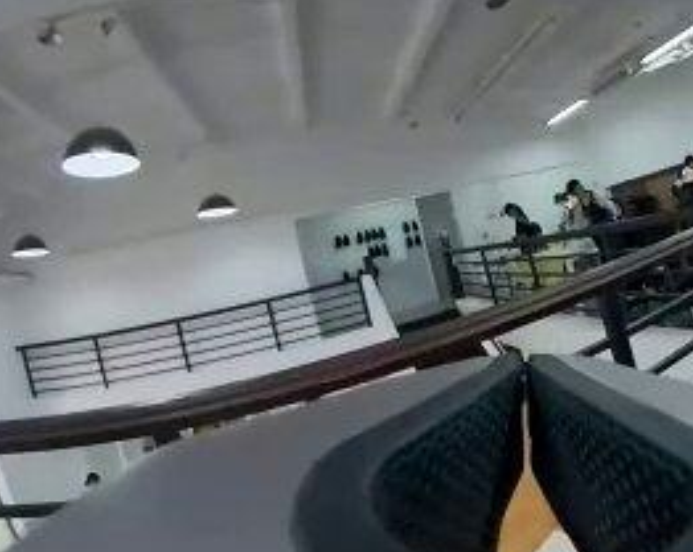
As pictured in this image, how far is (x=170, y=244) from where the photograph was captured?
22.685ft

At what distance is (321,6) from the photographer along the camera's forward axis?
3.456 metres

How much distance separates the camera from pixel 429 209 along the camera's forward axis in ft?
24.027

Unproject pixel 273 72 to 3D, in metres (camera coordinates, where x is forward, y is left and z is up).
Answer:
(4.652, 1.018, 2.352)

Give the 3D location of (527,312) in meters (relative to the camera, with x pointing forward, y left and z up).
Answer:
(1.055, -0.487, -0.124)

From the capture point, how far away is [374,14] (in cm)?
360.2

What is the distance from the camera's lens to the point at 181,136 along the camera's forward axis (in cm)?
580.1

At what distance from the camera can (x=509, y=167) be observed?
6582 mm

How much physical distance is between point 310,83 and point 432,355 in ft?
15.815

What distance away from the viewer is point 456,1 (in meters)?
3.255

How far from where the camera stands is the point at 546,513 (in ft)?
1.865

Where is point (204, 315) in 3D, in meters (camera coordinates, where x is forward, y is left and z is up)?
(6.952, 2.251, -0.666)

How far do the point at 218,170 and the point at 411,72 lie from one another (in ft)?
11.391

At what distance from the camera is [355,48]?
4.260 meters

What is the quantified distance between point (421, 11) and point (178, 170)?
14.925 feet
